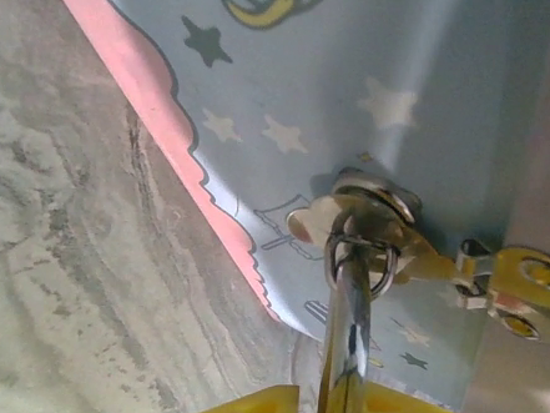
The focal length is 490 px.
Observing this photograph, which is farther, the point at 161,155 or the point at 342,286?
the point at 161,155

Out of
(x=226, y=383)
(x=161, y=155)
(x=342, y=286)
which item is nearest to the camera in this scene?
(x=342, y=286)

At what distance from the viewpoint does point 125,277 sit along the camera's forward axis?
9.1cm

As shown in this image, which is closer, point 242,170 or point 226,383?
point 242,170

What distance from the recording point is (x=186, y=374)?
118 millimetres

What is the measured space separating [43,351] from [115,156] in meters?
0.03

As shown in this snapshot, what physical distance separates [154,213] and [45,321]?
25 mm

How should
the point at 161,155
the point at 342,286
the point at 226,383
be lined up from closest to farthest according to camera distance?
the point at 342,286, the point at 161,155, the point at 226,383

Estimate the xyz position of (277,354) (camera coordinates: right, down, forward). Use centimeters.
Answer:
(0.1, 4.9, 15.9)

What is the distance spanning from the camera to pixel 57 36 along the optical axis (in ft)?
0.22

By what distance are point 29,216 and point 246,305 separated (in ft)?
0.23

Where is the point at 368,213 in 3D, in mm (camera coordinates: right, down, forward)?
(12, 1, 64)

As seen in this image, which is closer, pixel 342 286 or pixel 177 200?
pixel 342 286

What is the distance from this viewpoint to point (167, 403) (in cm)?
11.5

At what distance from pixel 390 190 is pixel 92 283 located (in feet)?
0.18

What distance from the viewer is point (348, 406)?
59 millimetres

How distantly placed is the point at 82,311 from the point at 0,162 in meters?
0.03

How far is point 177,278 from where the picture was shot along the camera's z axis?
10.4 centimetres

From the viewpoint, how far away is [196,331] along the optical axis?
4.55 inches

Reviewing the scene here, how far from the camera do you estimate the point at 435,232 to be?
0.06 meters

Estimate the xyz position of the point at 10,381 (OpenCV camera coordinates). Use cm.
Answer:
(-4.1, 2.7, 7.8)

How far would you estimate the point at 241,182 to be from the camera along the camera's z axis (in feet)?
0.26
